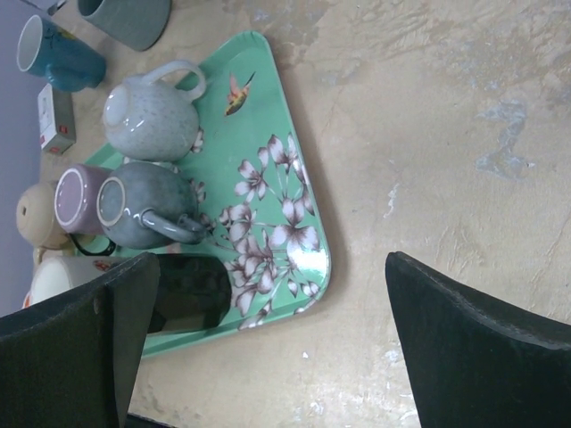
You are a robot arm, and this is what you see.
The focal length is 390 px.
Versus the green tray at (x=244, y=165), is the grey mug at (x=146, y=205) further right or further left in the image?
A) right
B) left
B) left
Along the gripper's pointing axis, does a displacement of 10cm leave the fingertips short of the plane level with the grey mug?
A) Yes
B) No
A) Yes
